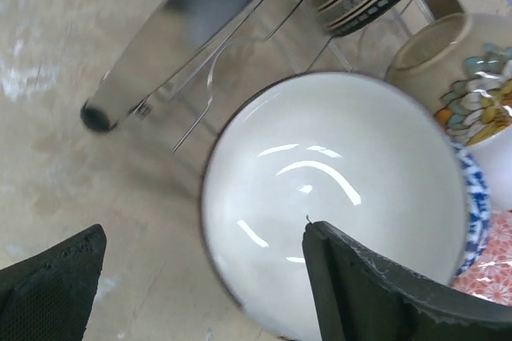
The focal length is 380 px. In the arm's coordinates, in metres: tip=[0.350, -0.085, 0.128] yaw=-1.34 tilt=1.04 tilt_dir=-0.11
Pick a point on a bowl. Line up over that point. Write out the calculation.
Bowl: at (333, 153)
Where the gripper would land: (129, 221)
Offset right in the image: about 0.055 m
Offset up in the image: about 0.033 m
Image right, in the arm's axes = (cos(yaw), sin(yaw)) = (cos(-1.34), sin(-1.34)) = (0.229, -0.973)
Image up, in the arm's axes = (-sin(yaw), cos(yaw)) = (0.973, 0.229)
Move = offset right * image right + offset up * image up = 0.055 * (0.229, -0.973) + 0.033 * (0.973, 0.229) = (0.045, -0.046) m
New position = tip + move = (0.350, -0.085) + (0.045, -0.046) = (0.395, -0.131) m
Length of the move = sqrt(0.045^2 + (-0.046)^2) = 0.064 m
Lined up before the move (within 0.02 m)? 0.064 >= 0.02, so no
